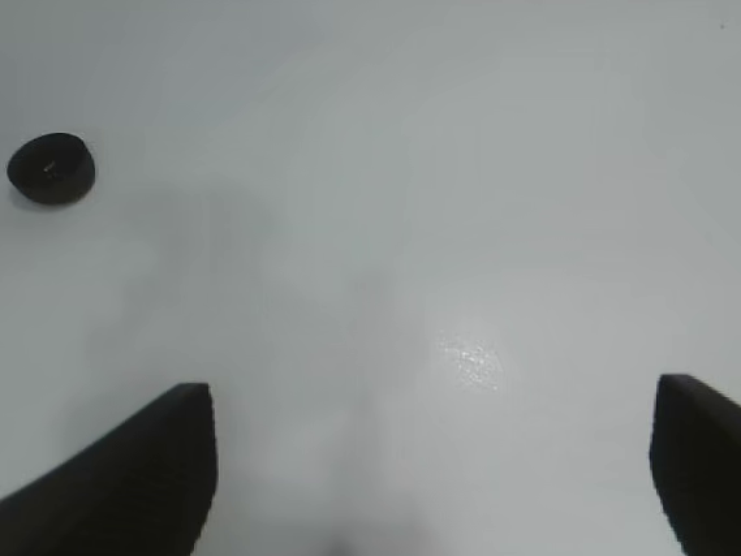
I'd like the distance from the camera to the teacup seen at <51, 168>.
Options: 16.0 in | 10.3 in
16.0 in
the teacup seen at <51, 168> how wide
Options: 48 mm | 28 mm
48 mm
